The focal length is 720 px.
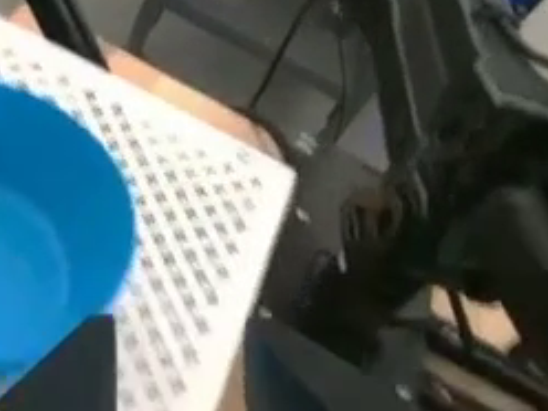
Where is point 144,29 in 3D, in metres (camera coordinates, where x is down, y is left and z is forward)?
(-0.443, 0.327, 1.805)

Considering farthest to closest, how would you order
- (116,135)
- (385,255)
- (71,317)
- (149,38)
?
(149,38)
(385,255)
(116,135)
(71,317)

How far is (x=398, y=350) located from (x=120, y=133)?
0.266 meters

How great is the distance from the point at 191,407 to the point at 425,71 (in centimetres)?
28.4

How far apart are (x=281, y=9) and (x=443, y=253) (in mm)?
1714

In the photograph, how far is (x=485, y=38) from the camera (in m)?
0.452

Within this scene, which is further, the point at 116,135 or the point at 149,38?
the point at 149,38

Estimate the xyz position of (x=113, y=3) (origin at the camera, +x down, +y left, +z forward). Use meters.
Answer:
(-0.584, 0.462, 2.051)

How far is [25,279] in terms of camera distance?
26.1 cm

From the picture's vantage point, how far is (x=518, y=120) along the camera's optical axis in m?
0.380

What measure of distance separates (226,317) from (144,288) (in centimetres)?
3.9

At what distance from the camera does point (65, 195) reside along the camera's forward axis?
273 millimetres

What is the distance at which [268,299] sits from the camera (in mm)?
506

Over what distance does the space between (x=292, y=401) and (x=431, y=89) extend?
40.2cm

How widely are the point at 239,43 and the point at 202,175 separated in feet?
5.148

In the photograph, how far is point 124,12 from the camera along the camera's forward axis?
2.042 m

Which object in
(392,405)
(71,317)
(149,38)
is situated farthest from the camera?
(149,38)

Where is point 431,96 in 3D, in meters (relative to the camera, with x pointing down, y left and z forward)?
(-0.065, -0.090, 0.463)

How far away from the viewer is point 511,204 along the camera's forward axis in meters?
0.370

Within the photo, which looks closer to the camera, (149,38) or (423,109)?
(423,109)

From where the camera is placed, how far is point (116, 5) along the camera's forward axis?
2.045 meters

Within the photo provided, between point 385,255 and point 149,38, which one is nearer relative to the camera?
point 385,255

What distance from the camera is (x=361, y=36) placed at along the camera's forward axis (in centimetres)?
58.5
